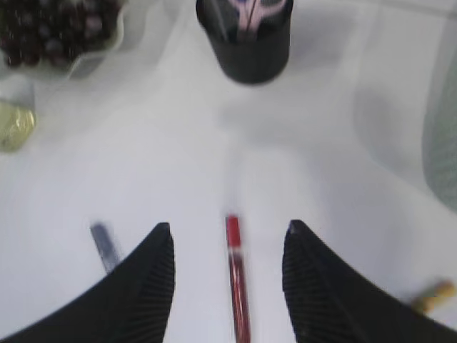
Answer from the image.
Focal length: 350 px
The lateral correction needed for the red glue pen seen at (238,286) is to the right.
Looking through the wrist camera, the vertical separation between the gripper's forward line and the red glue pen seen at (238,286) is 180 mm down.
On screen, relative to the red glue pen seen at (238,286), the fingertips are higher.
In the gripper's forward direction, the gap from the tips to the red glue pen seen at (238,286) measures 158 mm.
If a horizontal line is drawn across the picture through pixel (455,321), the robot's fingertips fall above it.
